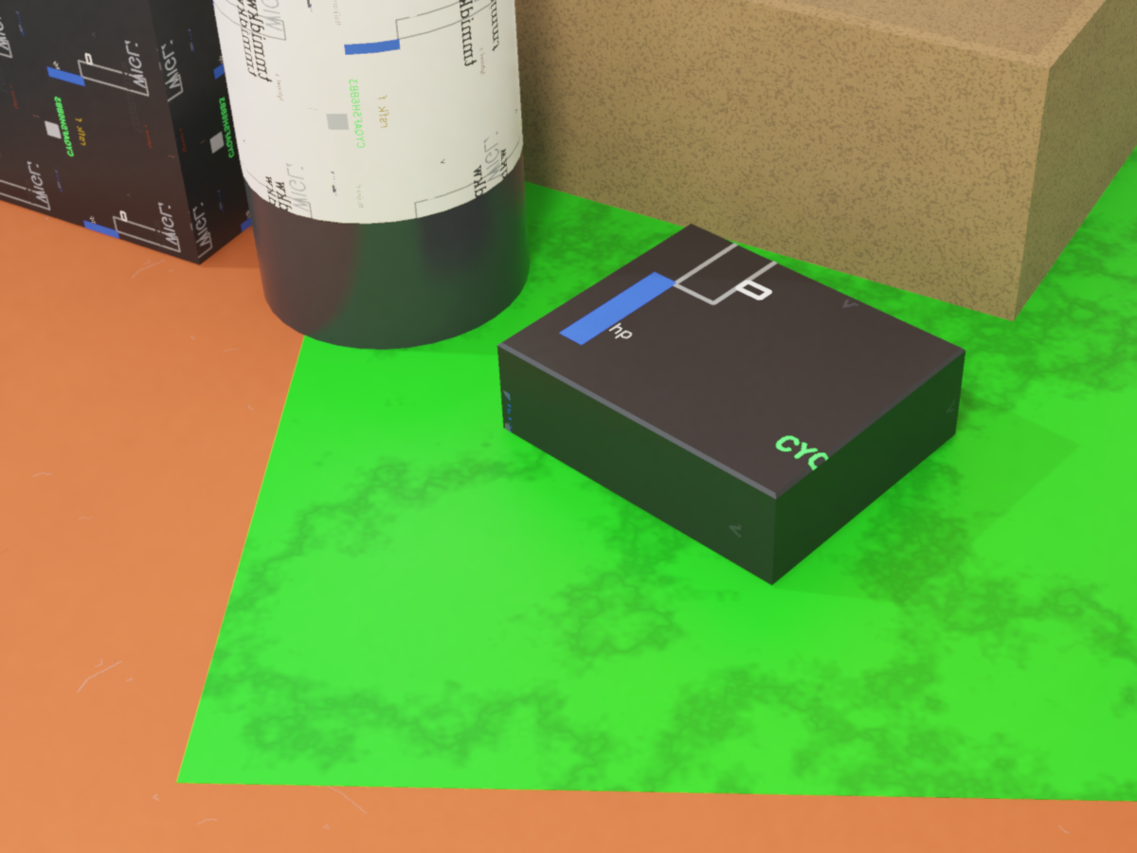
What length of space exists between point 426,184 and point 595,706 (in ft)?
0.484

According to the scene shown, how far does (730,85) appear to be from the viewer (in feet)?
1.620

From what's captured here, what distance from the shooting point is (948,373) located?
1.421 feet

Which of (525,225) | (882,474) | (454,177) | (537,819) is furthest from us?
(525,225)

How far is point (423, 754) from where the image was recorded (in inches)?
14.84

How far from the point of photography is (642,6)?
0.495 meters

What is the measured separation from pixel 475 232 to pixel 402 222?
22 millimetres

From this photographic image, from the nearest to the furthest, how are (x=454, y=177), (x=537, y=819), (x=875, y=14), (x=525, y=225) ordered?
1. (x=537, y=819)
2. (x=454, y=177)
3. (x=525, y=225)
4. (x=875, y=14)

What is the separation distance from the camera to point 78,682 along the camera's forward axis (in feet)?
1.302

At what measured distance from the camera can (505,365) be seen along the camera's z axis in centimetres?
44.5

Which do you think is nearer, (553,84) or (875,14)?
(553,84)

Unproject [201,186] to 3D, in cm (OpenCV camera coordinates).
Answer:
(-10.3, -6.8, 51.3)

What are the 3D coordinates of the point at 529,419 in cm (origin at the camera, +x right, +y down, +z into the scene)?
(-1.0, -0.2, 44.9)

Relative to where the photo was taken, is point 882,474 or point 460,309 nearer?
point 882,474

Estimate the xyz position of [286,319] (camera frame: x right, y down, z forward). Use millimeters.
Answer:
(-77, -29, 498)

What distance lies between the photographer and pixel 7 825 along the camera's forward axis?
367 mm

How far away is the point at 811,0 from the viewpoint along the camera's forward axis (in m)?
0.636

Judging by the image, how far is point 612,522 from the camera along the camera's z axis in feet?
1.414

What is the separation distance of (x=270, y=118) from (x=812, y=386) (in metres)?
0.150

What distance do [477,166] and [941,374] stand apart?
0.424 feet

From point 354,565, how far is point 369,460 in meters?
0.038

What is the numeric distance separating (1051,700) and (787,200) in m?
0.177

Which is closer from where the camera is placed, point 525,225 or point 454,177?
point 454,177
